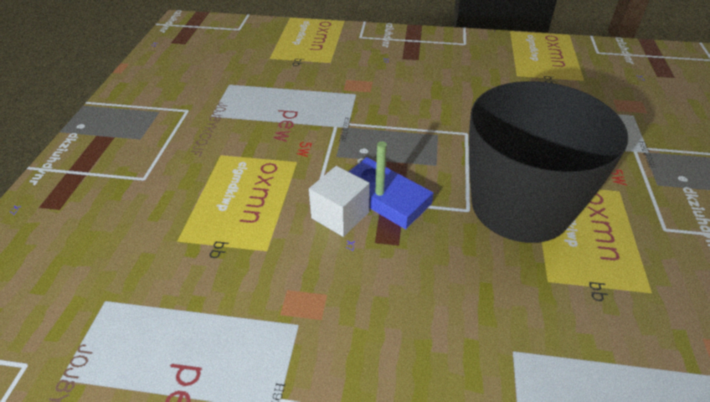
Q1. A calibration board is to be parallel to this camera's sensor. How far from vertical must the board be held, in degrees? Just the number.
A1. 45

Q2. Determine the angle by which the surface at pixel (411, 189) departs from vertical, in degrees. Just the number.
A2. 90

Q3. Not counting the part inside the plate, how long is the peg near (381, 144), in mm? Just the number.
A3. 60

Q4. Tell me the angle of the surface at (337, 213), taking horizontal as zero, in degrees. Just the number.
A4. 90

